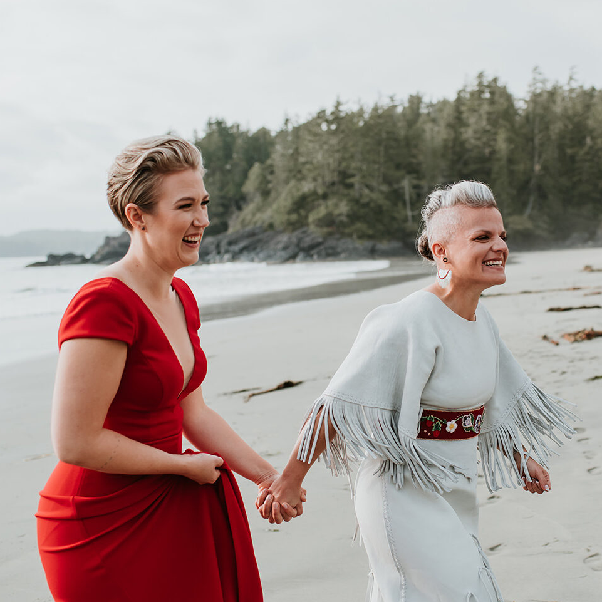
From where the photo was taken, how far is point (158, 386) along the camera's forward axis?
171cm

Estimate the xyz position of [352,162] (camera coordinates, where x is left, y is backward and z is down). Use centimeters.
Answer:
(-514, -6033, -1385)

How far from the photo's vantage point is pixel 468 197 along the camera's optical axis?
221cm

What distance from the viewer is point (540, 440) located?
2.47m

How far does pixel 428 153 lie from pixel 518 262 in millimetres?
36149

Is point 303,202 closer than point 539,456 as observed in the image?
No

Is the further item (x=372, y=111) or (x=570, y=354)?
(x=372, y=111)

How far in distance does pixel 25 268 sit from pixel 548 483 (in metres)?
69.5

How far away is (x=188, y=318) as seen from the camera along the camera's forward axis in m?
2.02

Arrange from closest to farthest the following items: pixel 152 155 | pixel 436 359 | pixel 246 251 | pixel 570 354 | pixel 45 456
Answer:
pixel 152 155 < pixel 436 359 < pixel 45 456 < pixel 570 354 < pixel 246 251

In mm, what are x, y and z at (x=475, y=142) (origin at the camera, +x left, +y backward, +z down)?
(-17824, -61564, -16166)

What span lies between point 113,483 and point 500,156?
62.9 meters

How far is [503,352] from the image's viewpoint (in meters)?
2.47

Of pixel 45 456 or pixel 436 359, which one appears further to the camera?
pixel 45 456

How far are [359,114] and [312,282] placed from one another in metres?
46.6

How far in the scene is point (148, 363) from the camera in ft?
5.51

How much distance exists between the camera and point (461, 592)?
200cm

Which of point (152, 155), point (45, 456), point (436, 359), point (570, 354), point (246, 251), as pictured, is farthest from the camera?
point (246, 251)

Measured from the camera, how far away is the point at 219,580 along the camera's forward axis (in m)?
1.76

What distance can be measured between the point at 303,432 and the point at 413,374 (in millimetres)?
448

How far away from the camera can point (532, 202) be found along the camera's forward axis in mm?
62627

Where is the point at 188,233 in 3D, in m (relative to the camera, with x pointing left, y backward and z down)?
(0.35, -1.85, -0.21)

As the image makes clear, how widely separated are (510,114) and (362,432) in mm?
69560
